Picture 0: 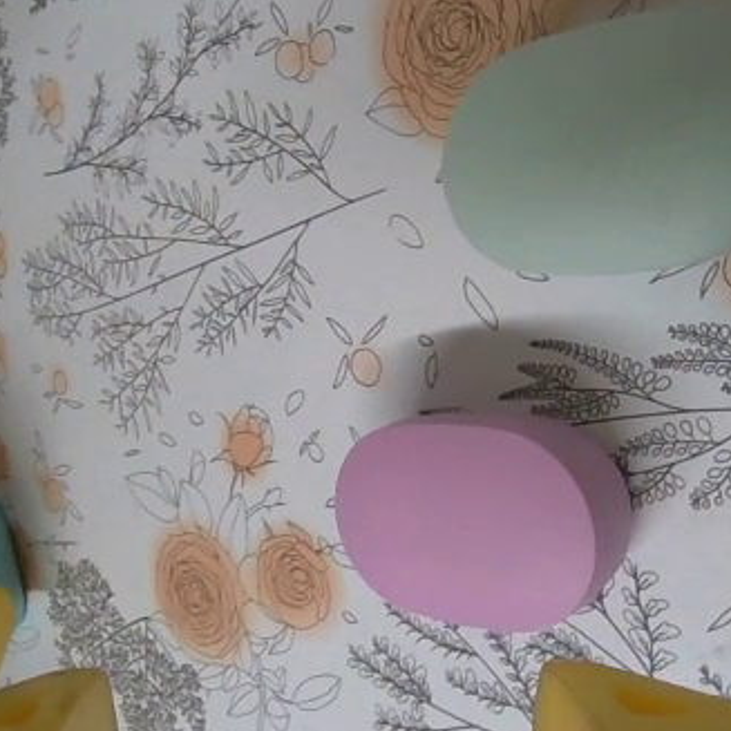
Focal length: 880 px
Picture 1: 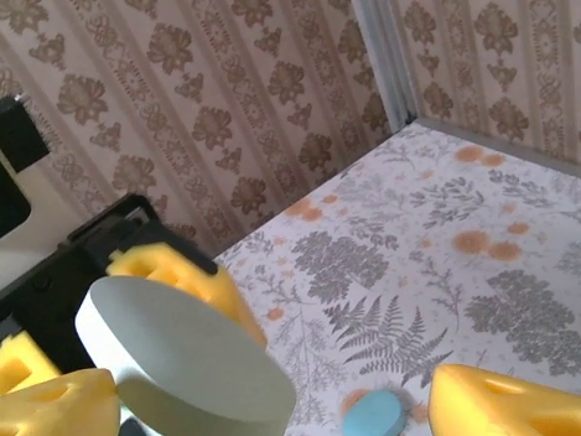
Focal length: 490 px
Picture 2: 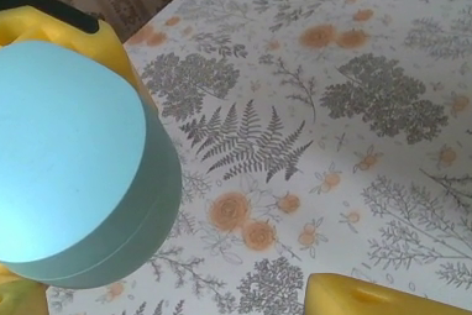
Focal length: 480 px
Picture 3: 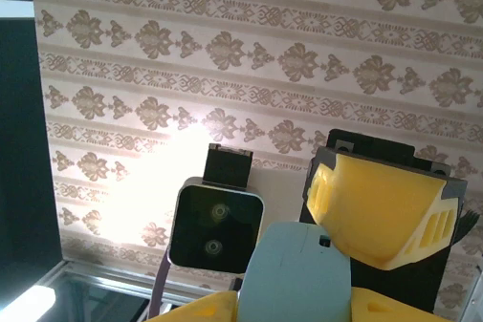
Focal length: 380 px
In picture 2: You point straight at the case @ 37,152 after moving 0.024 meters to the left and 0.031 meters up.
